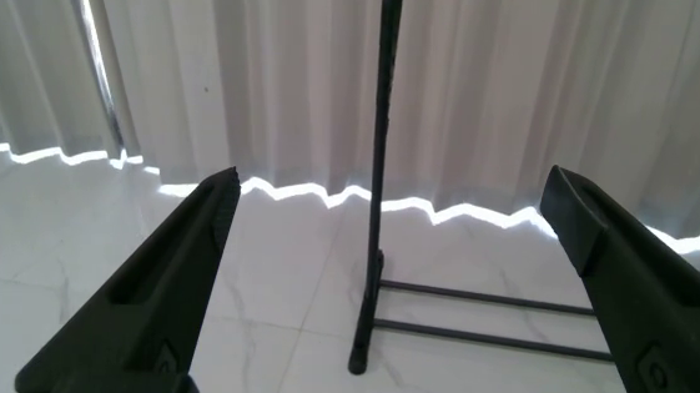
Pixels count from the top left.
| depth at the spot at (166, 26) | 48.2 in |
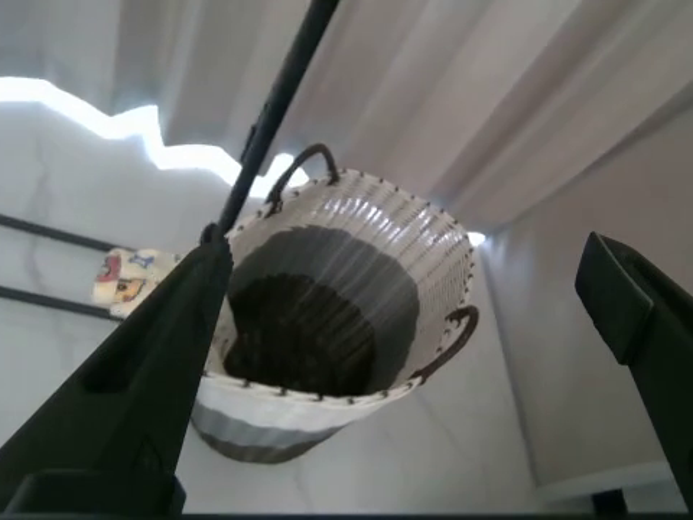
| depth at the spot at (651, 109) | 43.3 in |
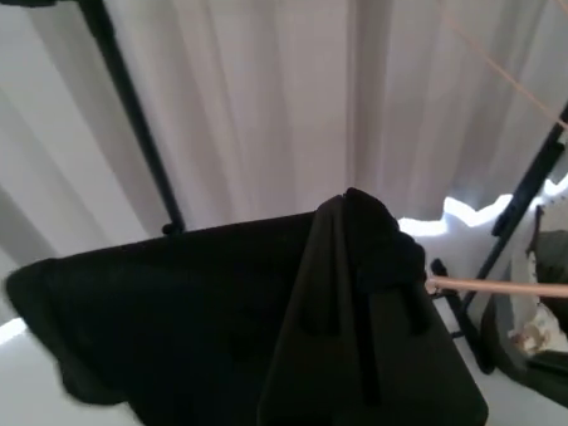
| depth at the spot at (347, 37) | 38.6 in |
